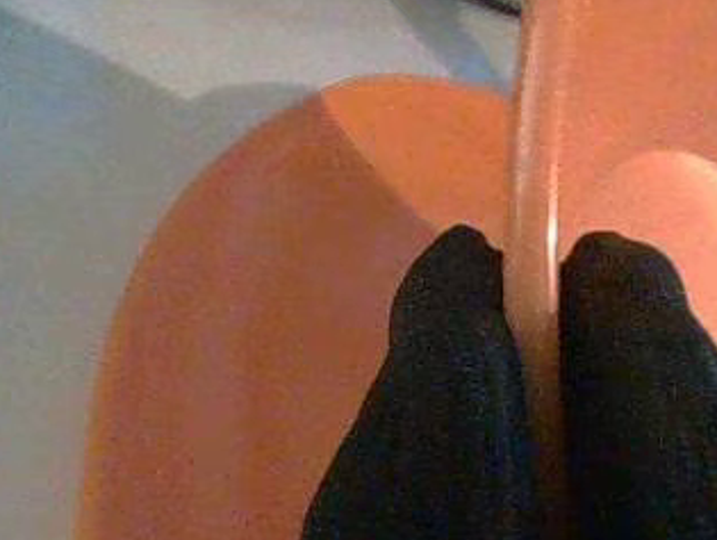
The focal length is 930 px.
- In this picture, how far from the camera is the surface at <602, 347>?
- Approx. 7.4 centimetres
- What's the z-distance of the surface at <529, 115> from the camera?
- Approx. 8.0 centimetres
- Along the viewing direction, how far away is the surface at <599, 431>?
- Approx. 7.1 centimetres
- Could you estimate how much farther the surface at <110, 167> is from the camera than the surface at <495, 340>?
- Approx. 13.6 centimetres
- Straight-line distance, the surface at <672, 372> to the surface at <704, 506>?
- Approx. 1.1 centimetres
- Guess how far the surface at <704, 506> is from the lens.
- Approx. 6.1 centimetres
